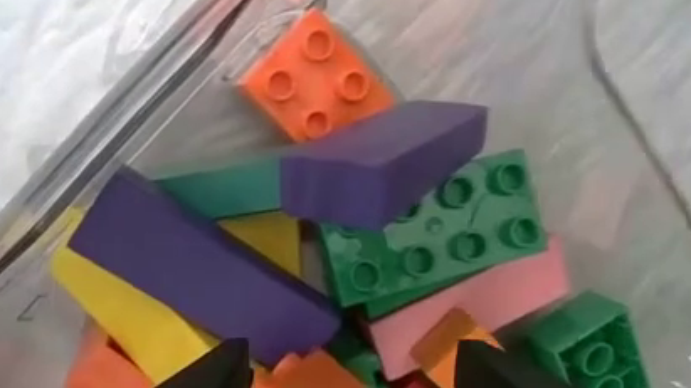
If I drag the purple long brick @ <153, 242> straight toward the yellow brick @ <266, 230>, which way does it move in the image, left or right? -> Right.
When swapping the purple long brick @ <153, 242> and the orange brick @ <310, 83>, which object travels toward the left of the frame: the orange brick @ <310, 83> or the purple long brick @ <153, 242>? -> The orange brick.
